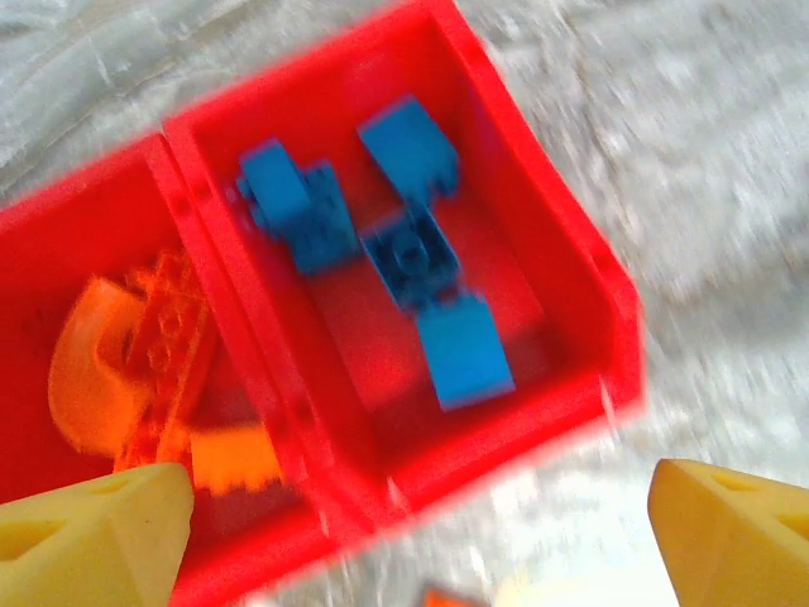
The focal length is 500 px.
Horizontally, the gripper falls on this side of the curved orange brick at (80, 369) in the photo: right
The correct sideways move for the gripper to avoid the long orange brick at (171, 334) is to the right.
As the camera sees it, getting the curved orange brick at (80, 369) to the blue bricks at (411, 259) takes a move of 15 centimeters right, 5 centimeters up and 1 centimeter back.
